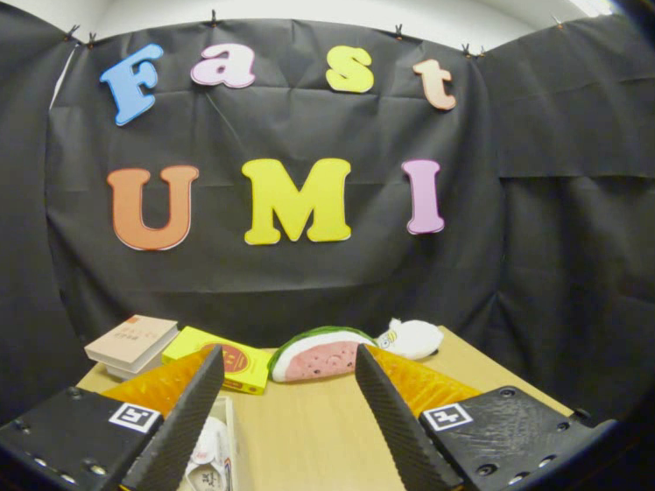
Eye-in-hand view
> From where the camera sits, does the surface at [333, 244] lie nearer than the white plush toy at pixel [412, 338]? Yes or no?
no
> Distance of the watermelon-slice toy at pixel [320, 356] from camera < 0.3 metres? Yes or no?
no
> is the surface at [514, 101] nearer to camera compared to the surface at [498, 348]
Yes or no?
yes
